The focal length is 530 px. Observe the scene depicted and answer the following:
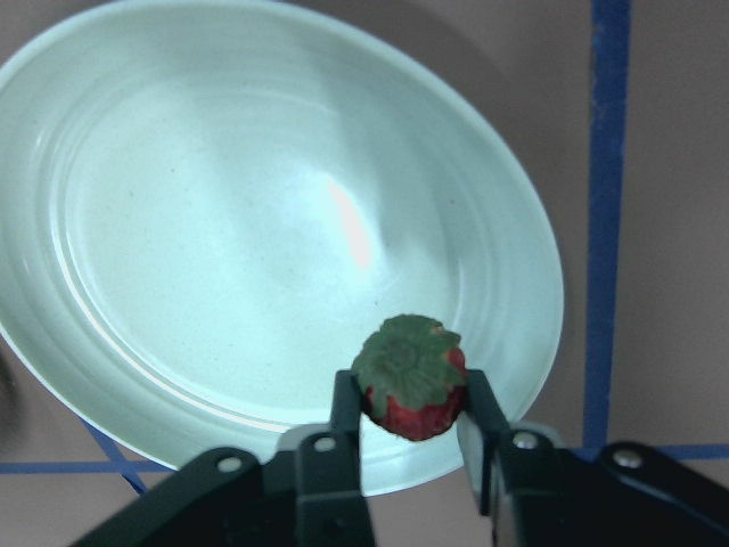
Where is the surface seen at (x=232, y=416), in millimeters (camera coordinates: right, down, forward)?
(-61, 63, 232)

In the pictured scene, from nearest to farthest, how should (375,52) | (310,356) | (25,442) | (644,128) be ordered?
(375,52), (644,128), (310,356), (25,442)

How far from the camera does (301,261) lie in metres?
0.19

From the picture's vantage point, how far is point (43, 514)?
1.066ft

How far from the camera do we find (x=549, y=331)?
0.551ft

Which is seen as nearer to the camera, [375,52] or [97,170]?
[375,52]

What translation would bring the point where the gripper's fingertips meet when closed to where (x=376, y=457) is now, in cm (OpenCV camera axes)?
(-1.0, 3.8, 6.1)

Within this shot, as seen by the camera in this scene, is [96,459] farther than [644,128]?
Yes

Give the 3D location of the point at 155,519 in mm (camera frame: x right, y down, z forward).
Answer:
(-37, 42, 89)

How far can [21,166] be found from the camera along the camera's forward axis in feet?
0.55

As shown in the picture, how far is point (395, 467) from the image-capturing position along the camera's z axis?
21.7cm

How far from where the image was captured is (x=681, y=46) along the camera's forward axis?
14.2cm

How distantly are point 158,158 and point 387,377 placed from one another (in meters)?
0.10

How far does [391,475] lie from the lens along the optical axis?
0.22m

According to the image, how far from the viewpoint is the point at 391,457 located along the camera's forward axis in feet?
0.71

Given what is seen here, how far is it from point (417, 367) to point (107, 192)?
0.392ft

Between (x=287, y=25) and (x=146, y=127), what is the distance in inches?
2.37

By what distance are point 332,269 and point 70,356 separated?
0.11 m

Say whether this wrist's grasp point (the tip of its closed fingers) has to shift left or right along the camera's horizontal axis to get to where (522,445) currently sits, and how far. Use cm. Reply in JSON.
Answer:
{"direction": "right", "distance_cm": 1.9}

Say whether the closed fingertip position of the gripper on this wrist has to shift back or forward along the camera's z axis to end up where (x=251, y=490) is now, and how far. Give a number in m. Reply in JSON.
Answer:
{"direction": "back", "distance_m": 0.055}

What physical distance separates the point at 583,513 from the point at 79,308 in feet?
0.63

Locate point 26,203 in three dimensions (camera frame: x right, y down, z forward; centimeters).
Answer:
(-11.6, -2.3, 17.8)

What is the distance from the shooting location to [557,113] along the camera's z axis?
155mm

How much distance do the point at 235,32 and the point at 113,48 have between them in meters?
0.04

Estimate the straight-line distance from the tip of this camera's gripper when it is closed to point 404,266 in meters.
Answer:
0.05

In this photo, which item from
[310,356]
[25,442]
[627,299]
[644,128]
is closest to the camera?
[644,128]

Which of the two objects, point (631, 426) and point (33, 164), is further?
point (631, 426)
